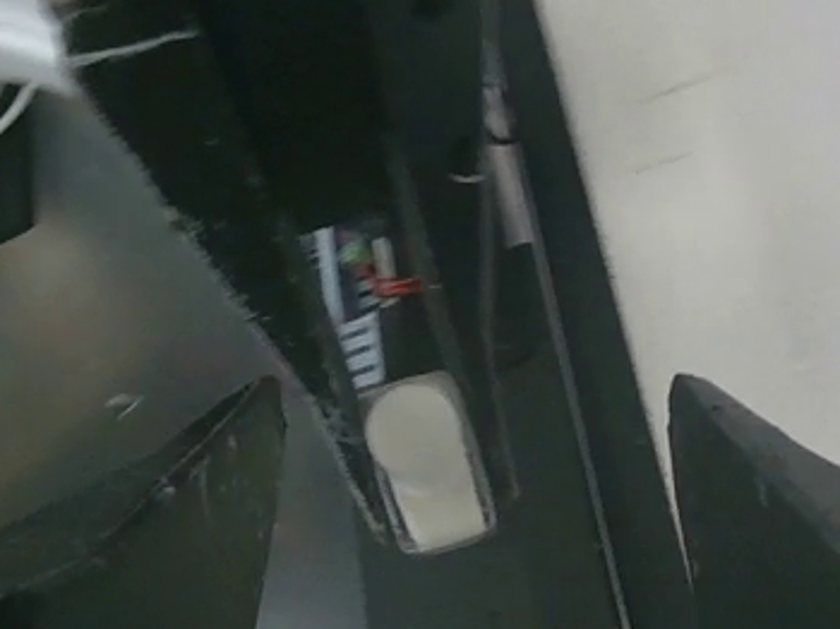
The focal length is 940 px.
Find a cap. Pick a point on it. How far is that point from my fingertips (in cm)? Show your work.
Where the fingertips would meet: pixel (476, 401), depth ≈ 14.9 cm
Cap: pixel (428, 464), depth ≈ 18.1 cm
Forward = object depth − fingertip depth = 18.1 − 14.9 = 3.2 cm
Right of the fingertips ≈ -1.0 cm
Down from the fingertips ≈ 1.6 cm
Distance = √(forward² + right² + down²) = √(3.2² + (-1.0)² + 1.6²) = 3.7 cm
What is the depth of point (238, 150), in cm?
16.6
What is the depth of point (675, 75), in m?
0.519
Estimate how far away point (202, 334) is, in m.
0.578
